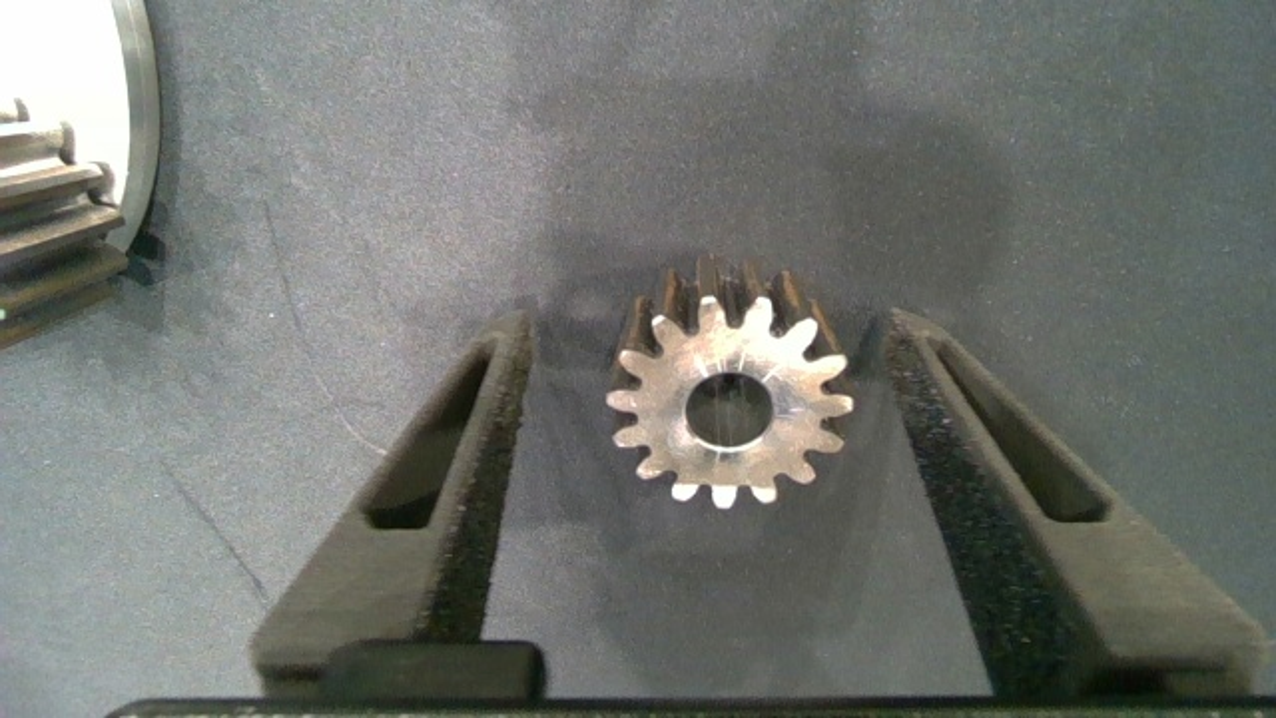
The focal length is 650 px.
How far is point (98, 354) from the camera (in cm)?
14.2
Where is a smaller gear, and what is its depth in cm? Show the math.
Location: (728, 356)
Opposite edges: (617, 360), (849, 411)
Size in pixels = √((849 - 617)² + (411 - 360)²) = 238 px
Actual size ≈ 4.0 cm
Distance = focal length · actual size / size in pixels = 650 · 4.0 / 238 = 10.9 cm
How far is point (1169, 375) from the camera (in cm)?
13.0
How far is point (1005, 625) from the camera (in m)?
0.079
